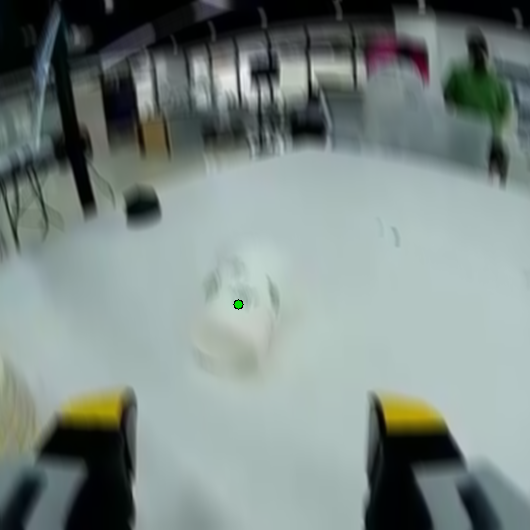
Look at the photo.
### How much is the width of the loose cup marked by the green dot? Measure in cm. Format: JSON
{"answer_cm": 5.5}

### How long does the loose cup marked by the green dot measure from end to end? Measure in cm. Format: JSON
{"answer_cm": 10.4}

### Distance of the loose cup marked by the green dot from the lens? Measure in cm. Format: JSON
{"answer_cm": 20.7}

